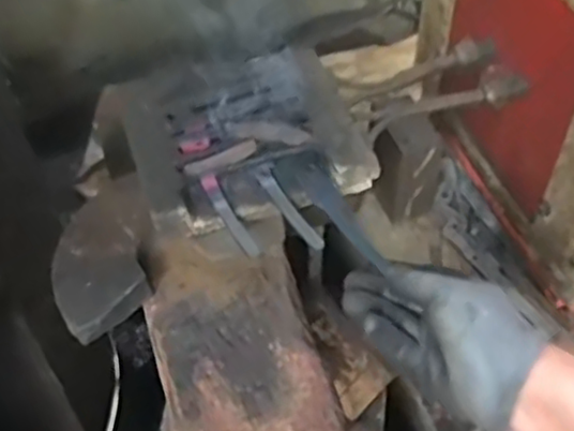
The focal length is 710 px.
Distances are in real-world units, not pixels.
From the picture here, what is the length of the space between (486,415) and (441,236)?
1.095 ft

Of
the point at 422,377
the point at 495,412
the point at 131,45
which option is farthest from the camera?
the point at 131,45

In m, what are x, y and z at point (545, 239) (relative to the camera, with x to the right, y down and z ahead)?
(0.224, 0.021, 0.623)

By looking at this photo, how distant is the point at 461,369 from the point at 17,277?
36.1cm

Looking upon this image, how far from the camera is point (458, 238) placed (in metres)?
0.72

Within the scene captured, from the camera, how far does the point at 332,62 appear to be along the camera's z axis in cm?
140.2

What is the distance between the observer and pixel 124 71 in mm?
1377

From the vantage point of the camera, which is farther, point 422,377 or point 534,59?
point 534,59

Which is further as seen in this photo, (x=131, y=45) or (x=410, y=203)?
(x=131, y=45)

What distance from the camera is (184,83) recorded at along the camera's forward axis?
144.0 cm

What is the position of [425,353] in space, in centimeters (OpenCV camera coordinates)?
(9.1, 9.1, 47.3)

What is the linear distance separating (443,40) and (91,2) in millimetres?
810

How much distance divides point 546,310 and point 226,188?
328 mm

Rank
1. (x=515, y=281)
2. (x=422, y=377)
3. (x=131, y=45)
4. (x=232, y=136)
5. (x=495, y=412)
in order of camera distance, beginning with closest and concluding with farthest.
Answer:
(x=495, y=412) → (x=422, y=377) → (x=232, y=136) → (x=515, y=281) → (x=131, y=45)

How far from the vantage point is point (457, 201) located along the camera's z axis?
0.76m

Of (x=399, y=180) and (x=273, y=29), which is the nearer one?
(x=399, y=180)

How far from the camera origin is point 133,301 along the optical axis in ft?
1.74

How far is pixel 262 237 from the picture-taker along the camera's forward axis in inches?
22.58

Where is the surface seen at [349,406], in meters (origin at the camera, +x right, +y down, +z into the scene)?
(0.049, 0.148, 0.554)

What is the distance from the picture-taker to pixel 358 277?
494mm

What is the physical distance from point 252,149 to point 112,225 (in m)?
0.13

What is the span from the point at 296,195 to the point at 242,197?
0.04 metres

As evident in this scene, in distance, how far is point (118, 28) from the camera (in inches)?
53.23
